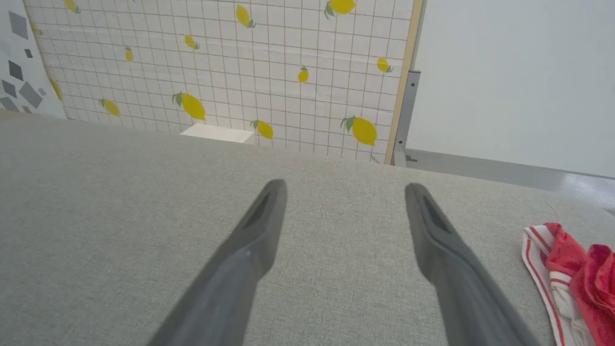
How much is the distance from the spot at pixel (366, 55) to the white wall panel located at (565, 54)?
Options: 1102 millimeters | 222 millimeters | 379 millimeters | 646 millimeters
646 millimeters
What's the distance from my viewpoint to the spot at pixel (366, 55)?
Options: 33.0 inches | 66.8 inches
33.0 inches
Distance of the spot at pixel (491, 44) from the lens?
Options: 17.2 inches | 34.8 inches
34.8 inches
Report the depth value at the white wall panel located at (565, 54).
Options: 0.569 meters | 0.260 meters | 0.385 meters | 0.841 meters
0.841 meters
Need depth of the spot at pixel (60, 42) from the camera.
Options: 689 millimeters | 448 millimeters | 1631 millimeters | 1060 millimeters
1060 millimeters
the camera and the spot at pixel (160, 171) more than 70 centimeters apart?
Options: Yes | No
No
